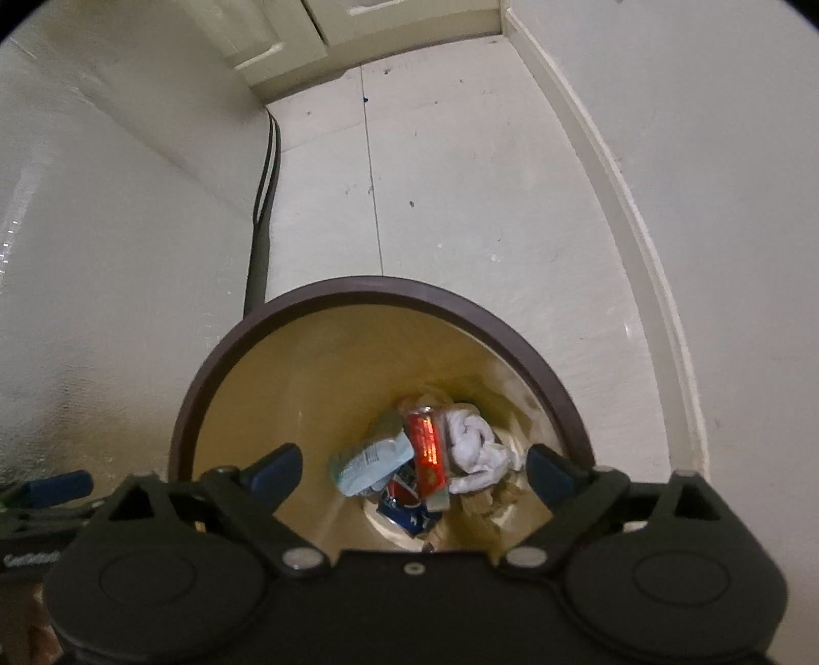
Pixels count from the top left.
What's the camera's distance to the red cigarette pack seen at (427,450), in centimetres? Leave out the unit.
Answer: 34.0
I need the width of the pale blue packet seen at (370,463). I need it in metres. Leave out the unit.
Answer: 0.040
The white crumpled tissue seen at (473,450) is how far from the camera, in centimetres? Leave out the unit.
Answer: 33.2
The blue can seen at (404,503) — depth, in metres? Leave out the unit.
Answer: 0.361
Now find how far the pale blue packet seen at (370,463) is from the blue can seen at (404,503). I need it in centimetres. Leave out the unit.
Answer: 5.3
